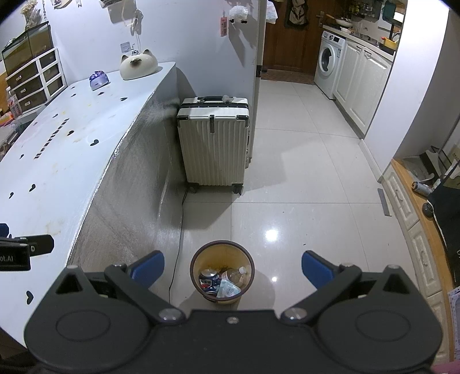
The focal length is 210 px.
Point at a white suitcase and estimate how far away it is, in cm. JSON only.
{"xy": [213, 126], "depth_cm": 95.4}
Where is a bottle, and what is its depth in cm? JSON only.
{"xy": [235, 276], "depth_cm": 87.2}
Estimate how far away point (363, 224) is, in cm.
119.7
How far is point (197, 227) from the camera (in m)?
1.173
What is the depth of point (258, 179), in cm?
140.7
